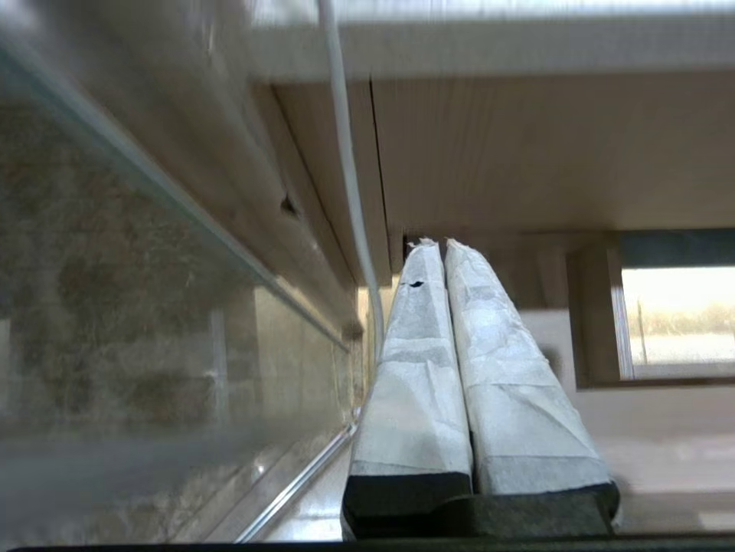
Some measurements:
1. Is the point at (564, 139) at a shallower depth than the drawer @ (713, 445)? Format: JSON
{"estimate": true}
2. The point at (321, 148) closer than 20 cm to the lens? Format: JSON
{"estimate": false}
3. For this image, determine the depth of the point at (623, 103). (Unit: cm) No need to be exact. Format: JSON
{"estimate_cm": 30}
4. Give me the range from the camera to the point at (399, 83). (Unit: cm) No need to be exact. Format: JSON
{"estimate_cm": 29}
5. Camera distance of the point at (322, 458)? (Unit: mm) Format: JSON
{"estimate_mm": 874}
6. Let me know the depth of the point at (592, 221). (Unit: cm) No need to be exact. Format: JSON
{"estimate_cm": 53}
